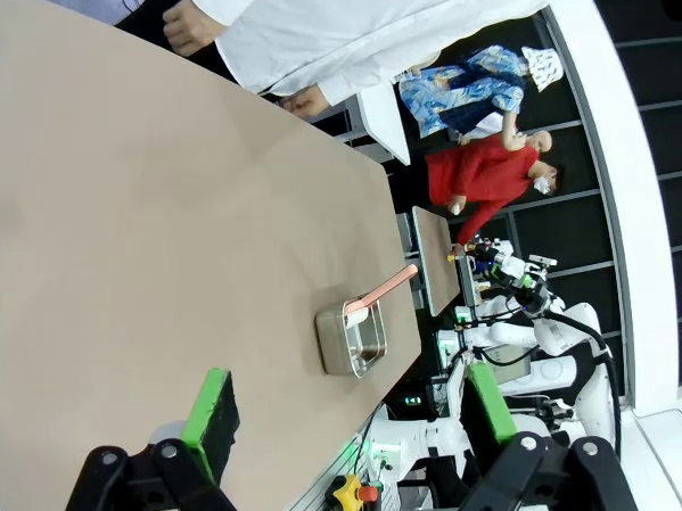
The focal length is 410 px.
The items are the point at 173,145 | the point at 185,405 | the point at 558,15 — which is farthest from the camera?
the point at 558,15

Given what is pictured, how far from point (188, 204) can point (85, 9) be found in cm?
141.4

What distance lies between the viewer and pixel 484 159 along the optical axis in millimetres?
2131

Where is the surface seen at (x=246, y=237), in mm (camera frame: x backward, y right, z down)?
(-530, -123, -24)

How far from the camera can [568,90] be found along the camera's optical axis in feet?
11.548

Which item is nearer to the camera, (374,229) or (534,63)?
(374,229)

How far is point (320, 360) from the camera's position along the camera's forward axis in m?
0.645

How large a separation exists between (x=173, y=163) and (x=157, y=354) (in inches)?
8.17

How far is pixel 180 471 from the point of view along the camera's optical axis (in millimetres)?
94

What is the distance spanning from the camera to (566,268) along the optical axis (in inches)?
145.97

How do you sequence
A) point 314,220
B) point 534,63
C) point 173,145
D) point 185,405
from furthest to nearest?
1. point 534,63
2. point 314,220
3. point 173,145
4. point 185,405

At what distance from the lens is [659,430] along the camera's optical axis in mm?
2855

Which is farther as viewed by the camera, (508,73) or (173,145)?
(508,73)

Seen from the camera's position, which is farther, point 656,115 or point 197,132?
point 656,115

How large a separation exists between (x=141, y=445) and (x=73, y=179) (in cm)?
23.1

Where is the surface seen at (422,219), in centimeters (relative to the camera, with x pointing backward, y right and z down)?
(-223.3, 44.9, -20.0)

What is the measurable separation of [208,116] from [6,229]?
317mm

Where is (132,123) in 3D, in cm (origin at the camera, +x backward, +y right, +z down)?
(-37.4, -21.4, -13.6)

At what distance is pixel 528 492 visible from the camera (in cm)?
9.7

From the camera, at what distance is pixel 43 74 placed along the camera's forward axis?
0.274 meters

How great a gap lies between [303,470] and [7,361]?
429 mm

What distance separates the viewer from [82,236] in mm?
304

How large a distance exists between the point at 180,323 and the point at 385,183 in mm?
940
